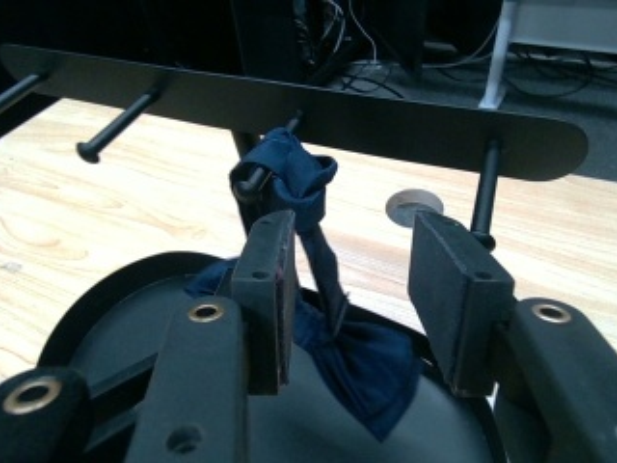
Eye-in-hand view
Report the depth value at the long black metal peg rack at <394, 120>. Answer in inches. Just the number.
5.3
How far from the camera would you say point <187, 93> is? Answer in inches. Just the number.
6.5
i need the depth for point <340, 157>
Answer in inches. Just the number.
16.8
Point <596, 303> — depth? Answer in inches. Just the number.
10.9
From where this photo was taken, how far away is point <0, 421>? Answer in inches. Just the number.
2.0
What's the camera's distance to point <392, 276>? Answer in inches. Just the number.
12.5
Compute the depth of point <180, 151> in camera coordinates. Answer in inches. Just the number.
18.8
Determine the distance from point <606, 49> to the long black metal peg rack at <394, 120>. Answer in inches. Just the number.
60.2
